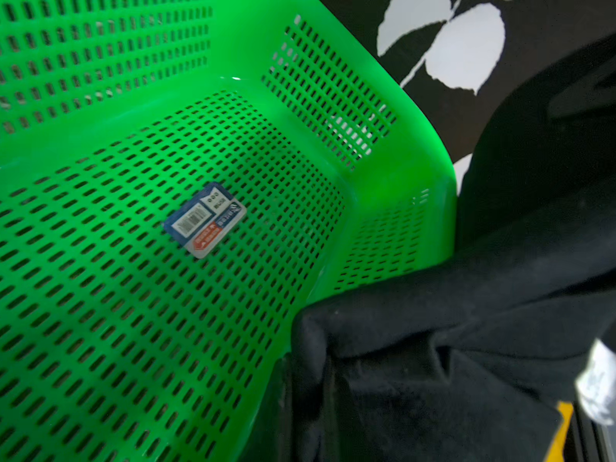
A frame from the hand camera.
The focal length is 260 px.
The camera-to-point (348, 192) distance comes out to 28.4 centimetres.
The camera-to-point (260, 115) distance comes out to 27.2 centimetres.
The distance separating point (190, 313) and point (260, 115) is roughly 19.6 centimetres.
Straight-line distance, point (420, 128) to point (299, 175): 11.9 centimetres.
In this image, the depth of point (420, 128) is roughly 22.8 centimetres.
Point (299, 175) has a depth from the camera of 26.2 centimetres.
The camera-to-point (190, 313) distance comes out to 17.0 centimetres.
